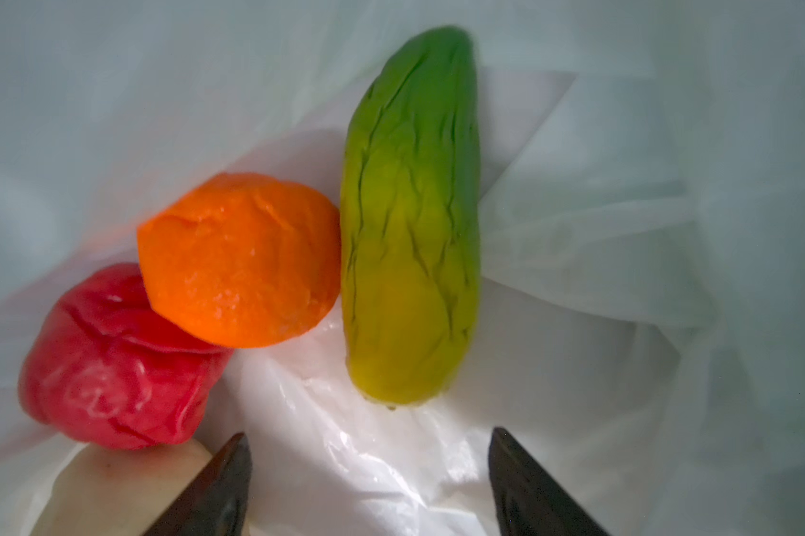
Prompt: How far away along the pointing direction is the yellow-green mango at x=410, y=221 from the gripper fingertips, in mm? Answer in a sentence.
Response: In the pointing direction, the distance still to close between the jaws and the yellow-green mango at x=410, y=221 is 29 mm.

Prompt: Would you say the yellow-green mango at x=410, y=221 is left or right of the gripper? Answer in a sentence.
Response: With the gripper as reference, the yellow-green mango at x=410, y=221 sits to the right.

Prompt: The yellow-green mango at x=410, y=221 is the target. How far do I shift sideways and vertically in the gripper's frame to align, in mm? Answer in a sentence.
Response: To line the gripper up with the yellow-green mango at x=410, y=221 in its own frame, it should move 15 mm to the right and 54 mm up.

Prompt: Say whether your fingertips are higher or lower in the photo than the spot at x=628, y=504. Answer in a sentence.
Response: In the photo, the fingertips appear higher than the spot at x=628, y=504.

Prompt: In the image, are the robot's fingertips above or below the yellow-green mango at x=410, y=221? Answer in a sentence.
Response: In the image, the robot's fingertips are below the yellow-green mango at x=410, y=221.

